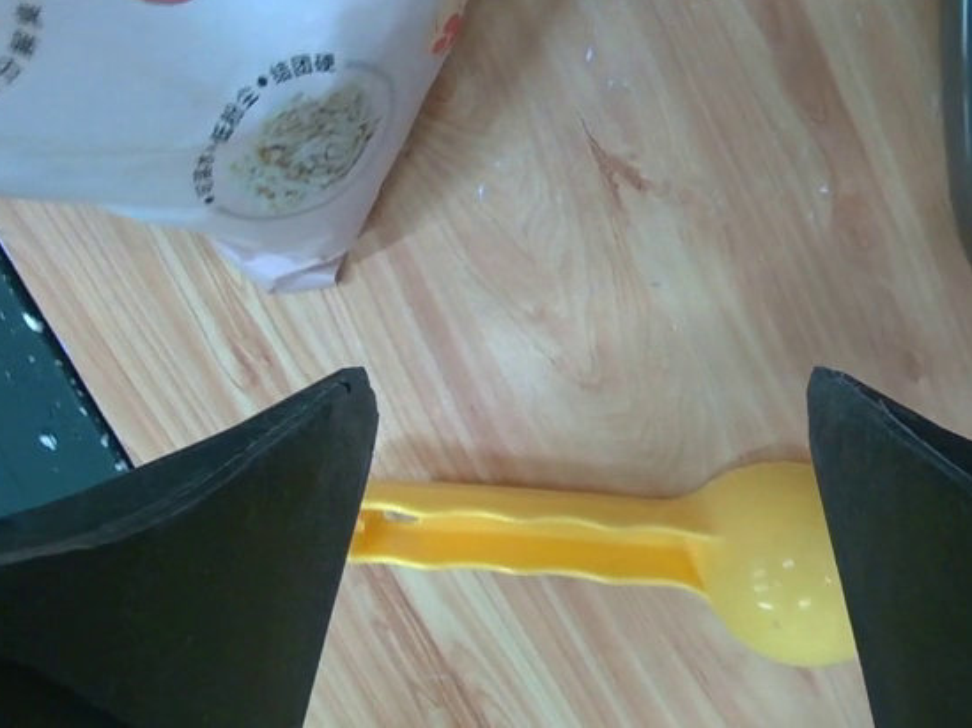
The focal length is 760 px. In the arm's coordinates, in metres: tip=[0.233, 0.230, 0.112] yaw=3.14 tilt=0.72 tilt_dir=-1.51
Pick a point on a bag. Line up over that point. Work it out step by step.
Bag: at (147, 46)
Spot straight below the gripper: (593, 305)
Gap right in the picture ≈ -0.079 m
Gap up in the picture ≈ 0.067 m
Picture right, in the arm's axes = (cos(yaw), sin(yaw)) = (cos(3.14), sin(3.14)) = (-1.000, 0.002)
Picture up, in the arm's axes = (-sin(yaw), cos(yaw)) = (-0.002, -1.000)
Move = gap right · picture right + gap up · picture up = -0.079 · (-1.000, 0.002) + 0.067 · (-0.002, -1.000) = (0.079, -0.067) m
New position = tip + move = (0.233, 0.230) + (0.079, -0.067) = (0.312, 0.163) m
Distance to move = √(0.079² + (-0.067)²) = 0.104 m
Lined up to begin with (within 0.02 m)? 0.104 ≥ 0.02, so no
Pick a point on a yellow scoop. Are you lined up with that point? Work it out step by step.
Yellow scoop: at (732, 542)
Spot straight below the gripper: (593, 305)
Gap right in the picture ≈ 0.042 m
Gap up in the picture ≈ -0.068 m
Picture right, in the arm's axes = (cos(yaw), sin(yaw)) = (cos(3.14), sin(3.14)) = (-1.000, 0.002)
Picture up, in the arm's axes = (-sin(yaw), cos(yaw)) = (-0.002, -1.000)
Move = gap right · picture right + gap up · picture up = 0.042 · (-1.000, 0.002) + (-0.068) · (-0.002, -1.000) = (-0.042, 0.068) m
New position = tip + move = (0.233, 0.230) + (-0.042, 0.068) = (0.191, 0.298) m
Distance to move = √((-0.042)² + 0.068²) = 0.080 m
Lined up (within 0.02 m)? 0.080 ≥ 0.02, so no
